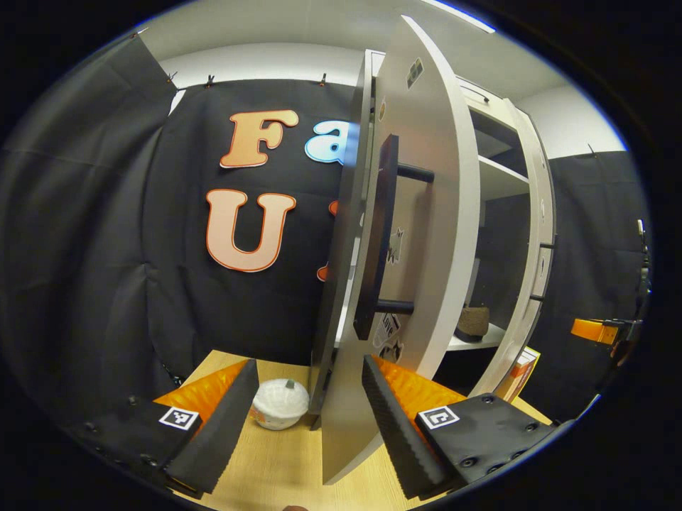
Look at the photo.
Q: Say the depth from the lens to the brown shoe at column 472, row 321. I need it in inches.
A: 17.1 in
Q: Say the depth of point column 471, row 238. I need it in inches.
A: 4.4 in
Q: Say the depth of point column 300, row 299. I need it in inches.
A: 31.8 in
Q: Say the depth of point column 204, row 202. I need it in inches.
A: 29.1 in
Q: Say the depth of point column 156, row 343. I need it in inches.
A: 26.1 in
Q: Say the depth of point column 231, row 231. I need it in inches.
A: 29.6 in
